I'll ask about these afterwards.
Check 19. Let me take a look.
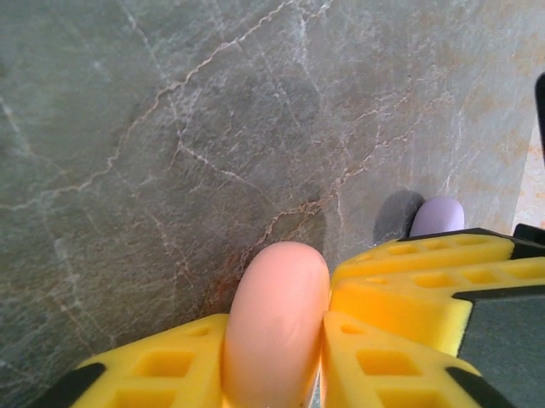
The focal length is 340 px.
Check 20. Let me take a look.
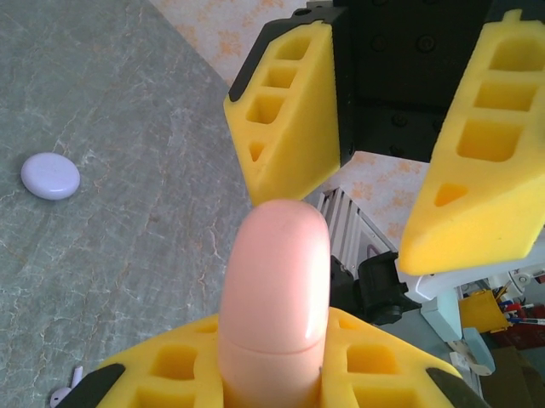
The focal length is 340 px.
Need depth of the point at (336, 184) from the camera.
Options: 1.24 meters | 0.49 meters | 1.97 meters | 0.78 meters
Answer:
0.78 meters
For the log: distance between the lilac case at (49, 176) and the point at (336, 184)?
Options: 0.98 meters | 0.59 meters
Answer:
0.59 meters
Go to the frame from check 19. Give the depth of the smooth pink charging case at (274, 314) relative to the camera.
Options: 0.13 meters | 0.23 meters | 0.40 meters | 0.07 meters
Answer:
0.07 meters
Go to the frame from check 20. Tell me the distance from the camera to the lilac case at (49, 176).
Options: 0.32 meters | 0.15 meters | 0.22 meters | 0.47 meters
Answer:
0.32 meters
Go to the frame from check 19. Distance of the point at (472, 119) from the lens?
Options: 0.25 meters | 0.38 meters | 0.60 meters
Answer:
0.25 meters
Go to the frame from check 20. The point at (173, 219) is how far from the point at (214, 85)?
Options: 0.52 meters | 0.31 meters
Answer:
0.31 meters
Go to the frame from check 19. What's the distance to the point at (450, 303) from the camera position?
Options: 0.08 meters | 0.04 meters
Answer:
0.08 meters
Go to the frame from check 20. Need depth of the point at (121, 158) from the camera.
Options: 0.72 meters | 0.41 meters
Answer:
0.41 meters
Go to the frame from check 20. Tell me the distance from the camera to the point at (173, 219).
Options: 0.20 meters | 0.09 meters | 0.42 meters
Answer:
0.42 meters
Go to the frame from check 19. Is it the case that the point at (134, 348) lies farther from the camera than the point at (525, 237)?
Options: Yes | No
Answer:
No
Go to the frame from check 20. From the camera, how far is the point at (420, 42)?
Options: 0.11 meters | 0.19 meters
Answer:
0.11 meters
